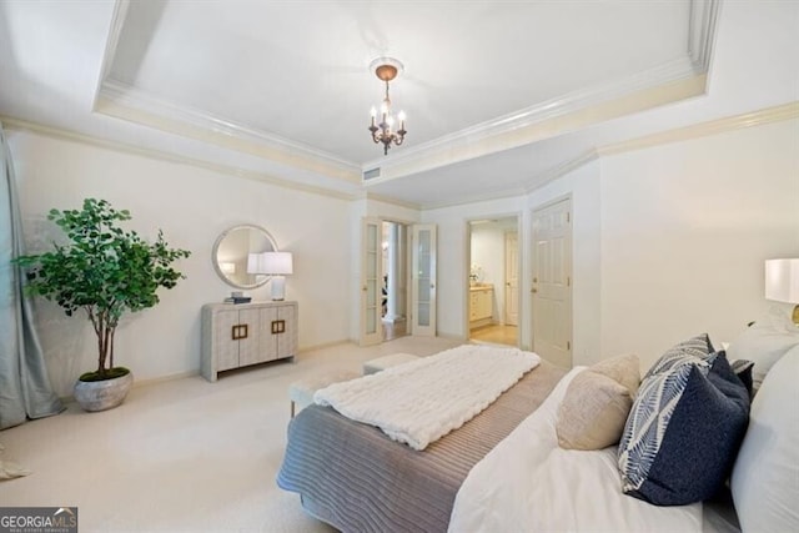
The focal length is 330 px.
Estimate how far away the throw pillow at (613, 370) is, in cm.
140.4
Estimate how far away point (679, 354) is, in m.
1.415
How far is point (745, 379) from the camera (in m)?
1.129
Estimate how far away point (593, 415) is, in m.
1.166
